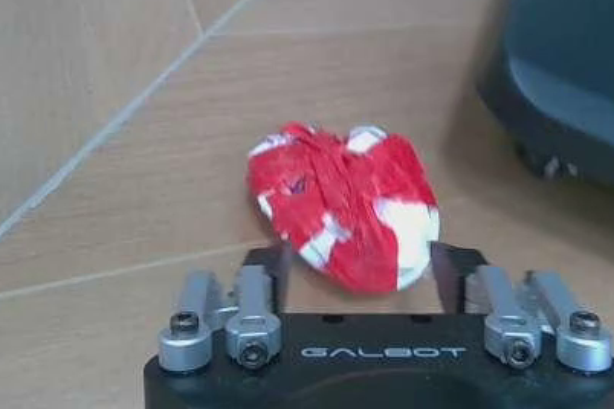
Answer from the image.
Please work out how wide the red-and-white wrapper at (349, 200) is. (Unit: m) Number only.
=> 0.076
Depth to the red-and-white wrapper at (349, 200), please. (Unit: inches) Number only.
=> 9.7
